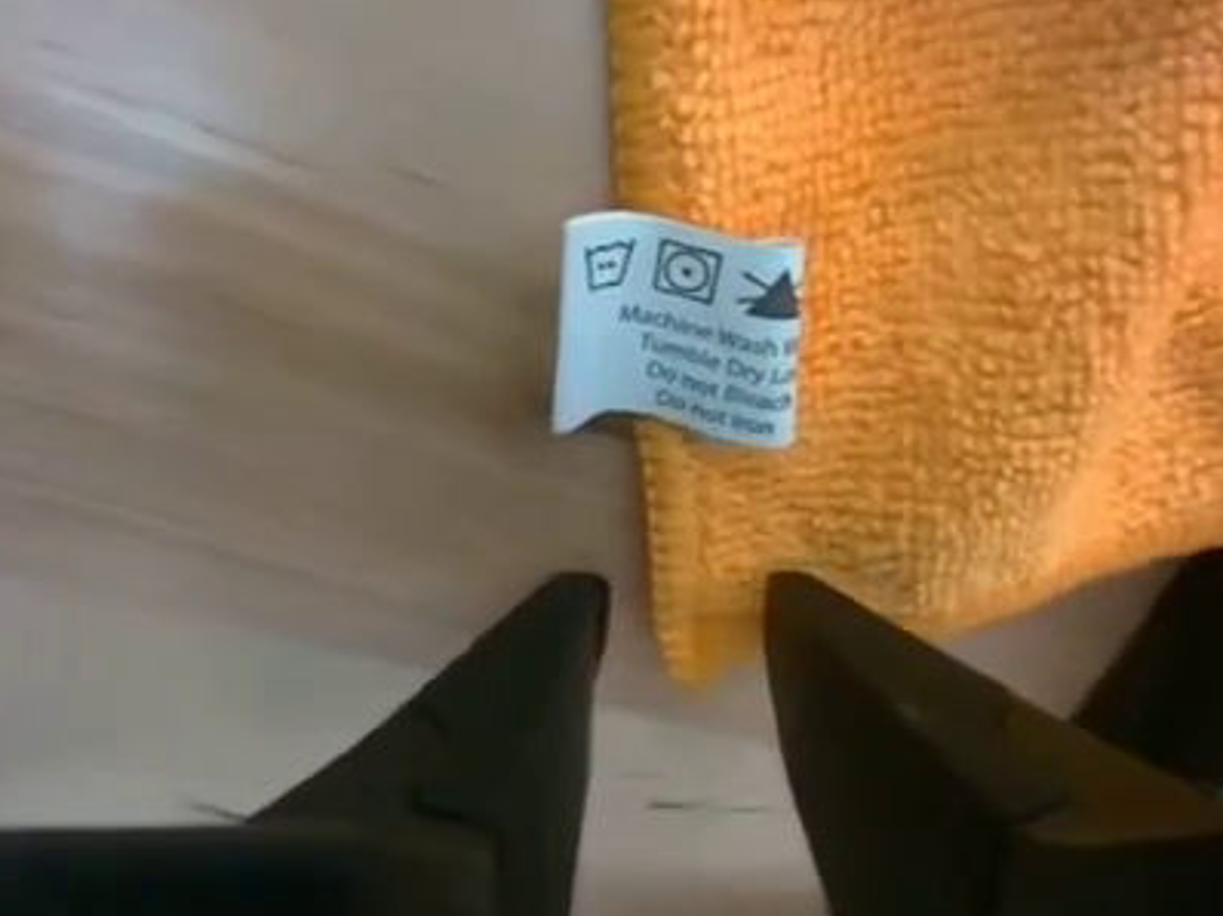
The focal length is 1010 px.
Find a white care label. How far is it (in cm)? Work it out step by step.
Pixel: (680, 330)
Edges: (560, 320), (799, 336)
Size in the image = √((799 − 560)² + (336 − 320)²) = 240 px
Physical size ≈ 1.9 cm
Distance from the camera = focal length × physical size ÷ size in the image = 1010 × 1.9 ÷ 240 = 8.0 cm
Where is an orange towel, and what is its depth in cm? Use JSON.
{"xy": [1070, 201], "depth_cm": 8.0}
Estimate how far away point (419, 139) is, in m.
0.072
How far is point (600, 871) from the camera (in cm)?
11.2
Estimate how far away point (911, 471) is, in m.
0.089
